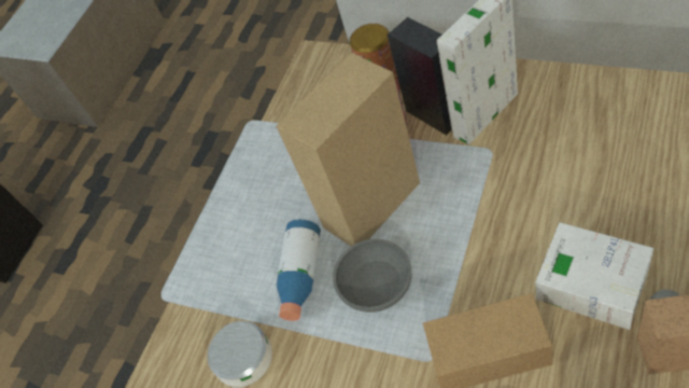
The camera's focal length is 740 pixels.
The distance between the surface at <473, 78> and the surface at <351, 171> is 24.1 centimetres.
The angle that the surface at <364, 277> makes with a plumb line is 90 deg.
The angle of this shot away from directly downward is 38 deg.
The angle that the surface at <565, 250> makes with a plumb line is 90 deg.
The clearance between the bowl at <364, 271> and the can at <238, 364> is 11.4 centimetres.
